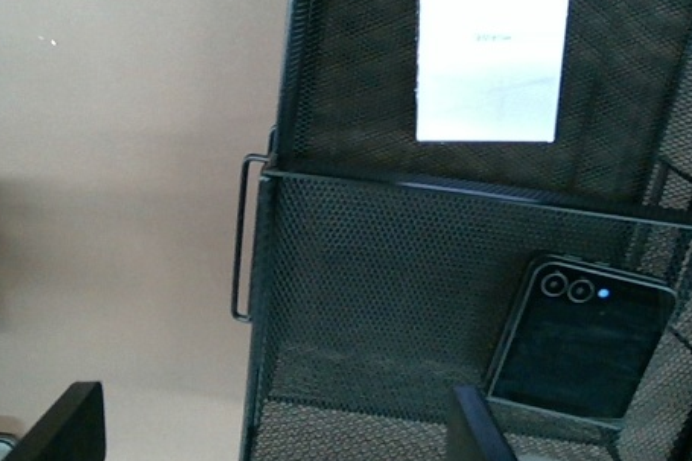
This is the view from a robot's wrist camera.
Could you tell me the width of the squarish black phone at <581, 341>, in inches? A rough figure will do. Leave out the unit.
3
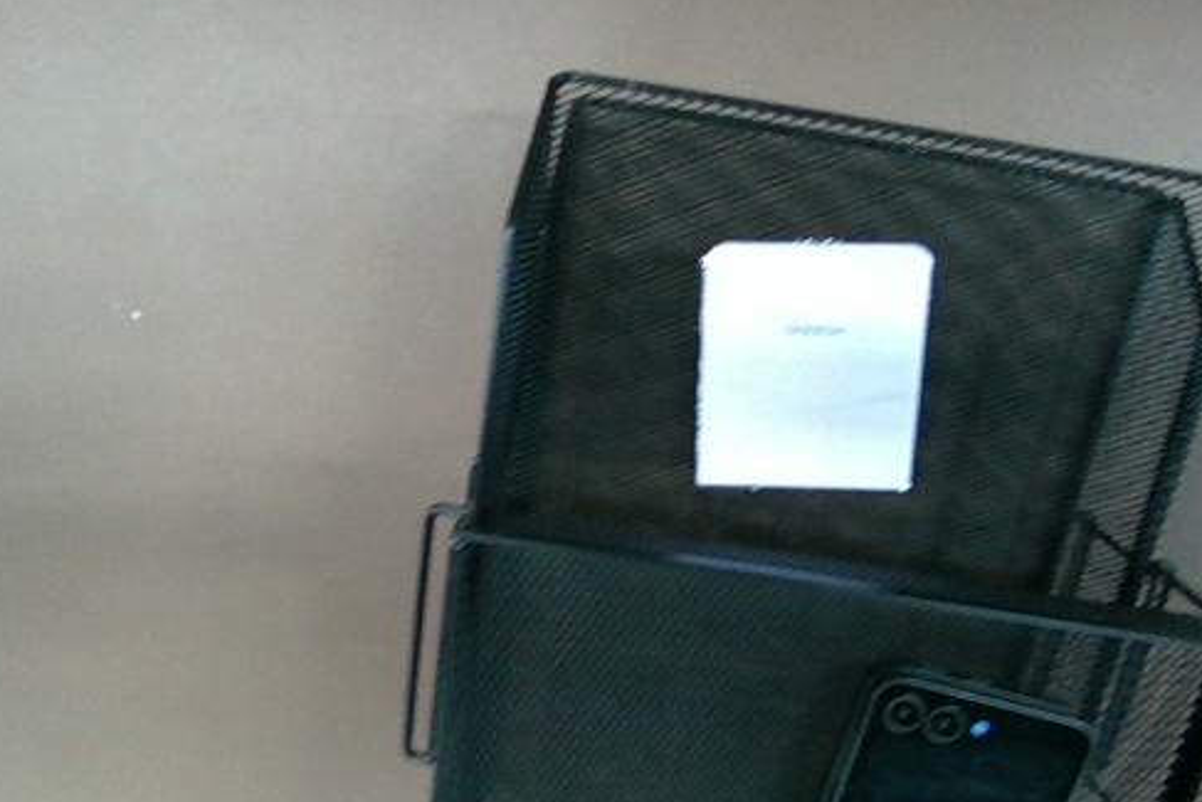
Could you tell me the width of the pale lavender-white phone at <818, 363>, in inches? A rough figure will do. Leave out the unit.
3
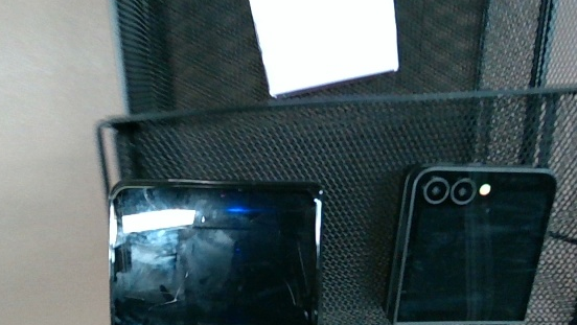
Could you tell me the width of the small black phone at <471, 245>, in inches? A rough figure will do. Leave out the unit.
3
